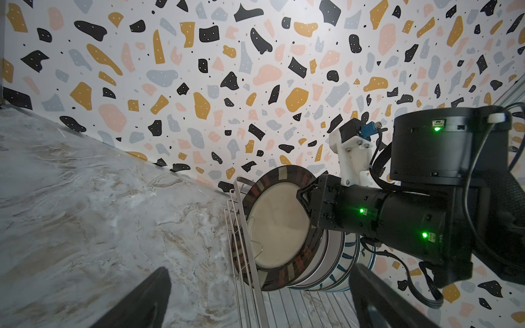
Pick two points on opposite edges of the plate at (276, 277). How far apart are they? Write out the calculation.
Actual size ~ 19.5 cm
Edge pixels: (273, 169), (297, 277)
Size in pixels = sqrt((297 - 273)**2 + (277 - 169)**2) = 111 px
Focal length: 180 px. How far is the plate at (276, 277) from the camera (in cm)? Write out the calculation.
Depth = focal length * actual size / size in pixels = 180 * 19.5 / 111 = 31.6 cm
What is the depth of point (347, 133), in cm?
25.4
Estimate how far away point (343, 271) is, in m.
0.341
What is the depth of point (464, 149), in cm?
14.1
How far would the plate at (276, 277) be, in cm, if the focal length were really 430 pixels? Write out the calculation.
Depth = focal length * actual size / size in pixels = 430 * 19.5 / 111 = 75.5 cm
